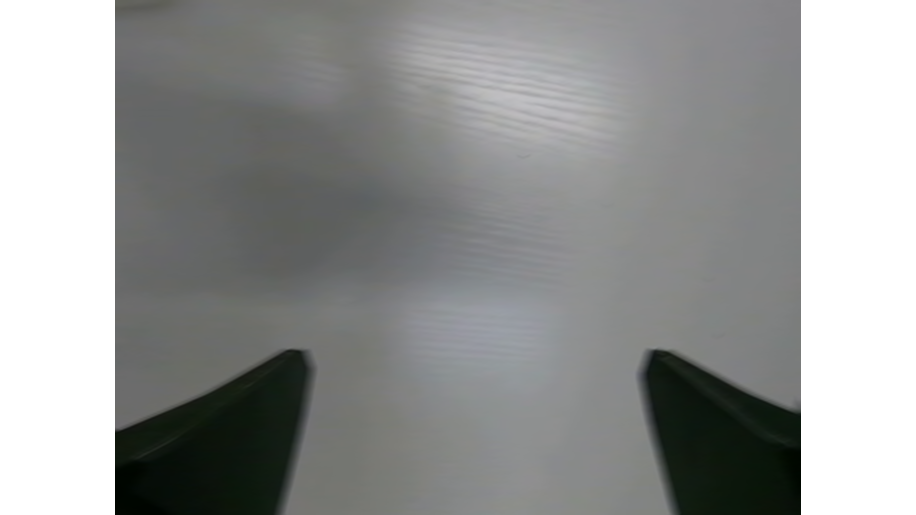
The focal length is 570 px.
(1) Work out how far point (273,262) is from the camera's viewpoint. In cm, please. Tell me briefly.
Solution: That's 28.7cm.
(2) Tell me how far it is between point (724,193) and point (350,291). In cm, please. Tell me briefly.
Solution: Best guess: 21.4cm.
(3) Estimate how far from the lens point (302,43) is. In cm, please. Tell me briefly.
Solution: Its depth is about 25.6cm.
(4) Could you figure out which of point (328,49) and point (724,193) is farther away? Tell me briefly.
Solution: Looks like point (724,193).
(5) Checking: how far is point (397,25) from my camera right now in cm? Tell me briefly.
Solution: Its depth is about 25.9cm.
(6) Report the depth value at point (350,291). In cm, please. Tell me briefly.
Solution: That's 29.8cm.
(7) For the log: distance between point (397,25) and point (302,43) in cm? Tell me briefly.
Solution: It comes to 4.3cm.
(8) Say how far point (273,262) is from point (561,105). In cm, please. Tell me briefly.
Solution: It's about 16.3cm.
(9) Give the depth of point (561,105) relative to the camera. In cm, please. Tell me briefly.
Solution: Its depth is about 28.2cm.
